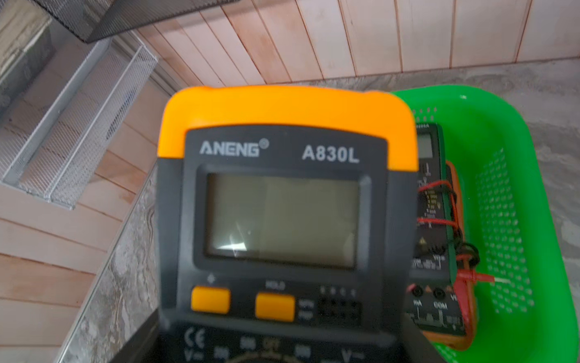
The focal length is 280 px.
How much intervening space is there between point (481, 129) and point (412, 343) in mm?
302

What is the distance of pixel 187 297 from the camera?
6.7cm

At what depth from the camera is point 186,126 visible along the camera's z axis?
67 mm

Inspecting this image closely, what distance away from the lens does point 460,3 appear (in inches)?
14.04

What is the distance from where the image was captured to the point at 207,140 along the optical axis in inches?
2.62

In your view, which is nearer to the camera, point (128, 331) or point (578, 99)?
point (578, 99)

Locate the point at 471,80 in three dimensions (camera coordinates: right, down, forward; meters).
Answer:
(0.261, -0.137, 0.399)

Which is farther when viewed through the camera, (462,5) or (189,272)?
(462,5)

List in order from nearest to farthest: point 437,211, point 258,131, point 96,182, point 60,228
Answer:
point 258,131, point 437,211, point 60,228, point 96,182

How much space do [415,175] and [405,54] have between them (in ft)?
1.49

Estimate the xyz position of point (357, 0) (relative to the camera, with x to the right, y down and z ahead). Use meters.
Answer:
(0.099, -0.252, 0.394)

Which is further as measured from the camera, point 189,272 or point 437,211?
point 437,211

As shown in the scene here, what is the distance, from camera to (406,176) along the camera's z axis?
0.219ft

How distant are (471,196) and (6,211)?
2.419 feet

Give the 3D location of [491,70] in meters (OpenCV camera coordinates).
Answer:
(0.284, -0.148, 0.393)

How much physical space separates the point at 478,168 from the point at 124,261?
0.61 m

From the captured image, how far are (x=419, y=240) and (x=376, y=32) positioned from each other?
0.32 m

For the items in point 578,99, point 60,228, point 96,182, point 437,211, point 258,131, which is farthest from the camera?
point 96,182

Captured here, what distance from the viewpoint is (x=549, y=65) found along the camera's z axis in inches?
14.37

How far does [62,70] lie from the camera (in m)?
0.49

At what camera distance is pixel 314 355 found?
0.212 feet

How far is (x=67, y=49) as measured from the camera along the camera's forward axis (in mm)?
493

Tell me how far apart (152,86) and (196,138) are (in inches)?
27.93
